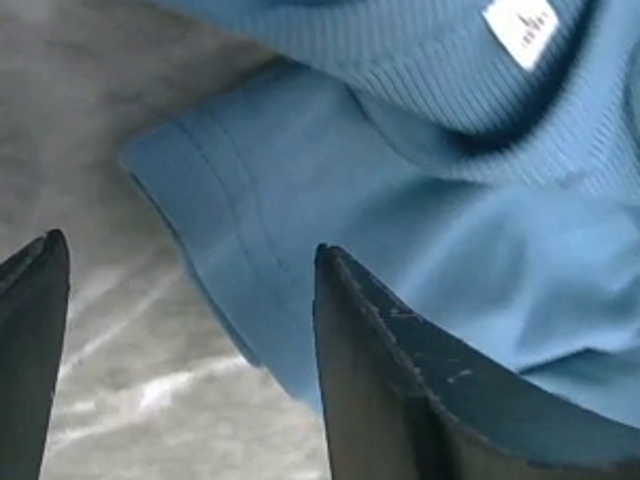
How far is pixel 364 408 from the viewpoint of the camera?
102 millimetres

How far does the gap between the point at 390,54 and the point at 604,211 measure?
11.9 cm

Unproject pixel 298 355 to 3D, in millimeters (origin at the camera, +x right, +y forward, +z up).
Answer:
(-5, 178, -24)

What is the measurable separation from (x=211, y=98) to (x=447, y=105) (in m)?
0.043

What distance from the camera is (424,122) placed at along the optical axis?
15.8 centimetres

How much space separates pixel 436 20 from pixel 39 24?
64 mm

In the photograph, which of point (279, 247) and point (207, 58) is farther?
point (279, 247)

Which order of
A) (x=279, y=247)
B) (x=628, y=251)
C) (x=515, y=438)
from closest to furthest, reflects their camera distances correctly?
(x=515, y=438) → (x=279, y=247) → (x=628, y=251)

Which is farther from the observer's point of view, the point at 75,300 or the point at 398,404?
the point at 75,300

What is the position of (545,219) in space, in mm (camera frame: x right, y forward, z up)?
(57, 223, 6)

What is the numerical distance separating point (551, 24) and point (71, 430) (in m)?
0.141

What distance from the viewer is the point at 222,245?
0.160 meters

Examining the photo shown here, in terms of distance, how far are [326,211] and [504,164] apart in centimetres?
3.6

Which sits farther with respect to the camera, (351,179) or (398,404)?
(351,179)

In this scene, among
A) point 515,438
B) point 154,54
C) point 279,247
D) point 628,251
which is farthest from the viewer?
point 628,251

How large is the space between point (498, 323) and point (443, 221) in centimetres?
4.2

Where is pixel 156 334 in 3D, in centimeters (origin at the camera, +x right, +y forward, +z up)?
(-3.8, 19.1, -2.2)

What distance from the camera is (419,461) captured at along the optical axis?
7.4 centimetres

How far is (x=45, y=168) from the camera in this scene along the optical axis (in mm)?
148

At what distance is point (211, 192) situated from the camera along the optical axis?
0.506 ft

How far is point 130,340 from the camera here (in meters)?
0.189

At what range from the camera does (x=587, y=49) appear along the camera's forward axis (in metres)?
0.156

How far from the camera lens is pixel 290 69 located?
15.5 cm
